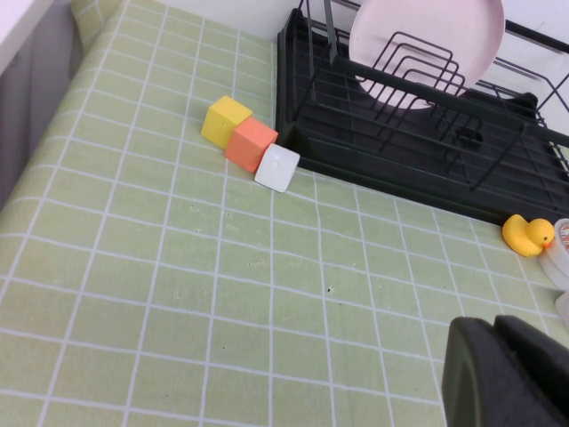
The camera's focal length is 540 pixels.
the white charger block at (x=279, y=162) width (real) (centimetres): 3.4
camera range to the plate at (x=436, y=44) (centimetres): 68.0
line length the rack at (x=445, y=166) to the plate at (x=436, y=44) (centimetres): 16.2
the white charger block at (x=279, y=162) z-depth (centimetres): 51.9
